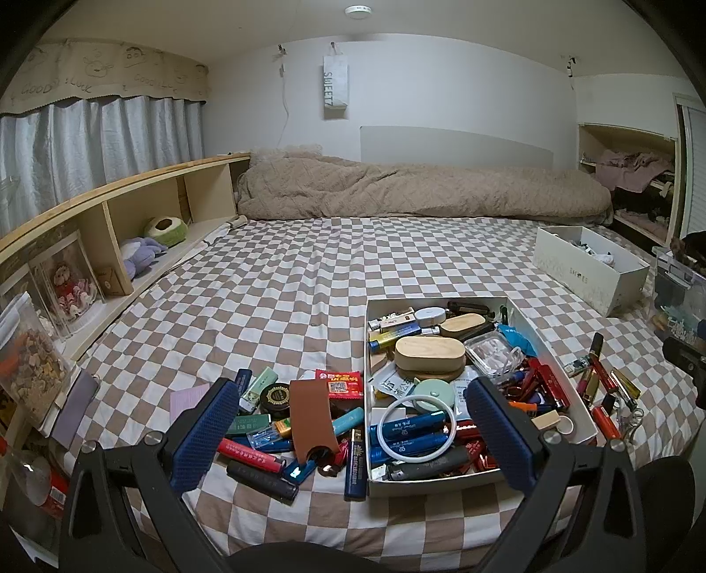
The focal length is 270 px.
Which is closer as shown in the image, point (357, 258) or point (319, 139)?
point (357, 258)

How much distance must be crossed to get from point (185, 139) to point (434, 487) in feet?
5.04

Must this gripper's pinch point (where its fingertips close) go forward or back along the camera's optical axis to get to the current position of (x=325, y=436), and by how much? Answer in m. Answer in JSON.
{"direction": "forward", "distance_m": 0.122}

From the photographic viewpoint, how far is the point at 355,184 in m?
1.09

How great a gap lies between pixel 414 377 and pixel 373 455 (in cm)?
11.6

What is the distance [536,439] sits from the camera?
2.44 inches

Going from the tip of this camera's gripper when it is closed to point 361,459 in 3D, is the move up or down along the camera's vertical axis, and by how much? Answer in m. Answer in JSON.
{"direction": "down", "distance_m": 0.129}

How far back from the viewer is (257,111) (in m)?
1.11

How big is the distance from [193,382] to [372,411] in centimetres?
26.1

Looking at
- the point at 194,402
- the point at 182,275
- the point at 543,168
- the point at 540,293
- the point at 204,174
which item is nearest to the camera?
the point at 194,402

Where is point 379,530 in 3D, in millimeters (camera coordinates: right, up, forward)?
(28, -217, 190)

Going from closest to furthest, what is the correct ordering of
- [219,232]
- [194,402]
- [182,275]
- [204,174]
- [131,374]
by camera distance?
[194,402] < [131,374] < [182,275] < [219,232] < [204,174]

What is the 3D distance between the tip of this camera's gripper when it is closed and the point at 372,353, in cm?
26.7

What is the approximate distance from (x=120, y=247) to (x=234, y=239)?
0.41 m

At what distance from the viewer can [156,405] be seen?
0.953ft

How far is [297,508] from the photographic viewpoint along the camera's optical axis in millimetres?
206

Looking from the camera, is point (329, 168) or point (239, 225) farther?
point (329, 168)

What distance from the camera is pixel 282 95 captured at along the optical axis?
107.0cm

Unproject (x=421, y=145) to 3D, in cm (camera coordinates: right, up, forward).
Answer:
(36.3, 80.1, 118.0)

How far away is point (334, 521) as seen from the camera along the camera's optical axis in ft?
0.65

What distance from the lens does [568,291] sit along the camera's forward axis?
21.02 inches

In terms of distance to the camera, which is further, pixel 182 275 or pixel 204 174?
pixel 204 174

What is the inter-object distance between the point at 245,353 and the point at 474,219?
1022 millimetres

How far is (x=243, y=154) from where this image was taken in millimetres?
1093

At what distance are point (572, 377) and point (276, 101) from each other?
1.58 metres

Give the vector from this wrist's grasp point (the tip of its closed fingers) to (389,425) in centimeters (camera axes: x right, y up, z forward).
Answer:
(4.1, -9.4, 13.3)

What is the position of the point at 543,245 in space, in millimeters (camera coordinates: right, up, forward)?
(540, 160, 608)
